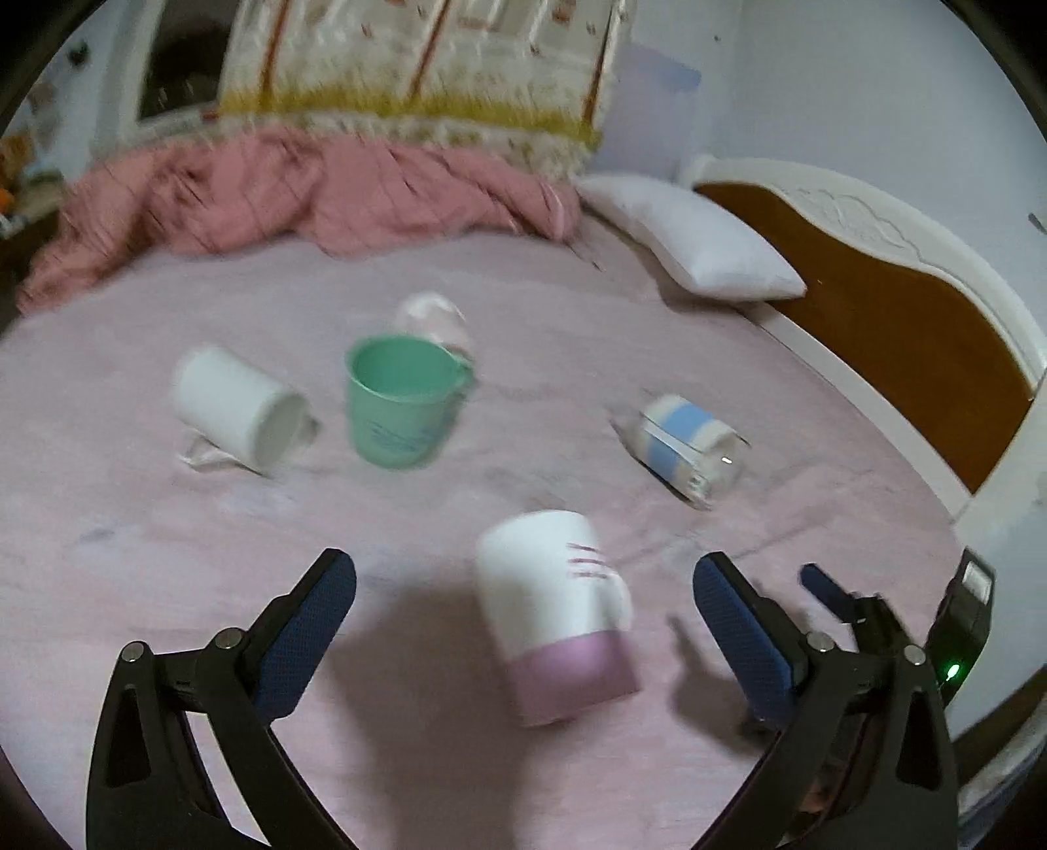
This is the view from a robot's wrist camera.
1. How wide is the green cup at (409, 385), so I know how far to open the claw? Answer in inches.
3.5 in.
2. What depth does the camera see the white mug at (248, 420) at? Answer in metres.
0.246 m.
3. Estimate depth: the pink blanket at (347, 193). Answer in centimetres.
74.3 cm.
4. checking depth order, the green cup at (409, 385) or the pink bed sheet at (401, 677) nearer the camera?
The pink bed sheet.
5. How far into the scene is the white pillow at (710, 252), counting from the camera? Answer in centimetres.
70.9 cm.
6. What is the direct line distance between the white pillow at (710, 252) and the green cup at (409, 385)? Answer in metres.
0.695 m.
